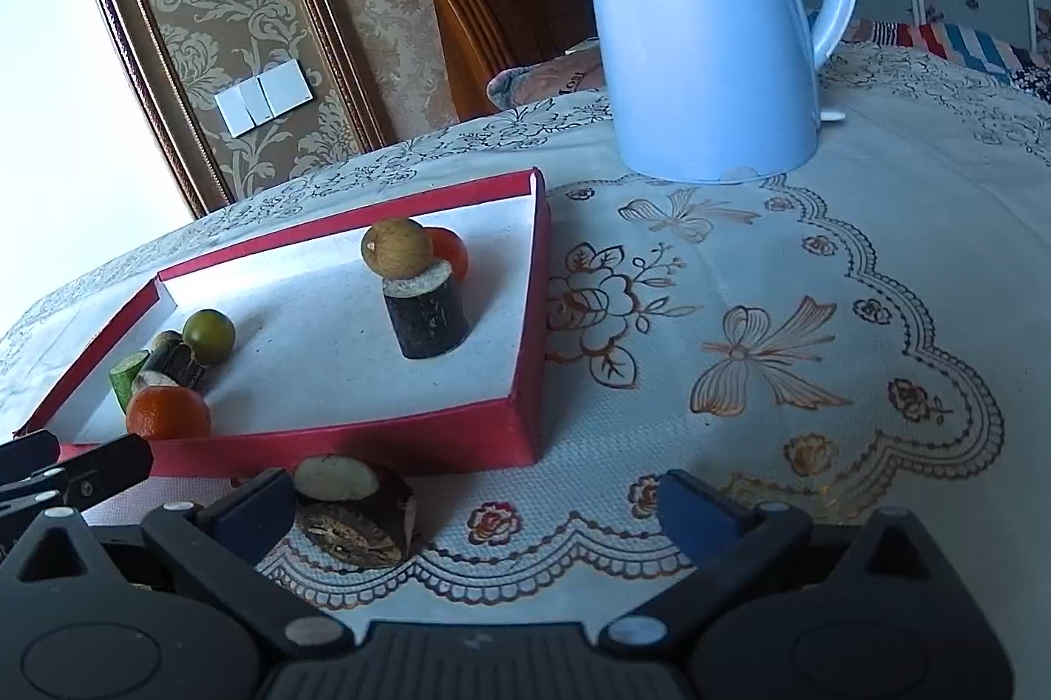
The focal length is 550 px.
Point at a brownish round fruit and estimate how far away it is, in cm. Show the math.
Pixel: (395, 249)
Edges: (361, 248), (432, 248)
Apparent size = 432 - 361 = 71 px
True size ≈ 3.0 cm
Distance from the camera = focal length * true size / apparent size = 550 * 3.0 / 71 = 23.2 cm
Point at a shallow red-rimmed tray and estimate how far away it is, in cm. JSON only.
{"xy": [313, 376], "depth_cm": 26.3}
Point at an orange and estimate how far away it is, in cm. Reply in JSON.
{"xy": [161, 409], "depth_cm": 22.0}
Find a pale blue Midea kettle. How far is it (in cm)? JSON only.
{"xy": [712, 53], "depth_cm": 26.7}
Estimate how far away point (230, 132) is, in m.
0.865
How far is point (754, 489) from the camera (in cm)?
14.5
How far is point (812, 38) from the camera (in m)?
0.281
